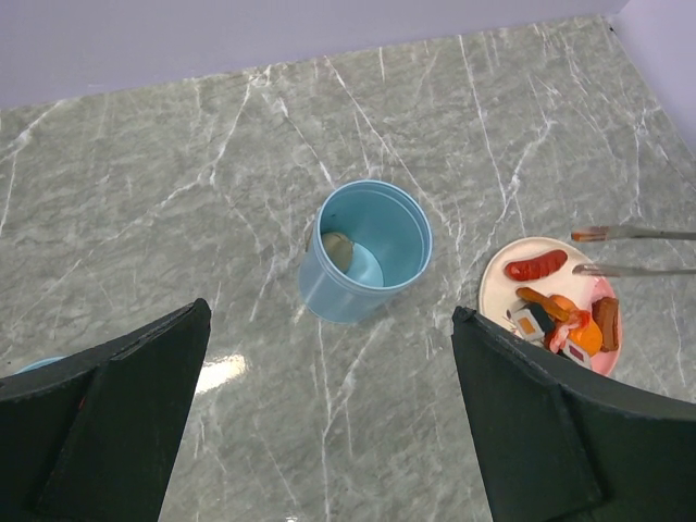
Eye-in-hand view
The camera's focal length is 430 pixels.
estimated depth of the point at <413, 423>: 49 cm
proximity winner the point at <617, 388> vs the point at <495, 196>: The point at <617, 388>
larger camera distance the point at <147, 313> or the point at <145, 375>: The point at <147, 313>
distance between the point at <147, 313> and the point at <617, 388>: 47 cm
the point at <104, 504> depth from viewpoint: 9 cm
the point at <465, 48> camera range: 69 cm
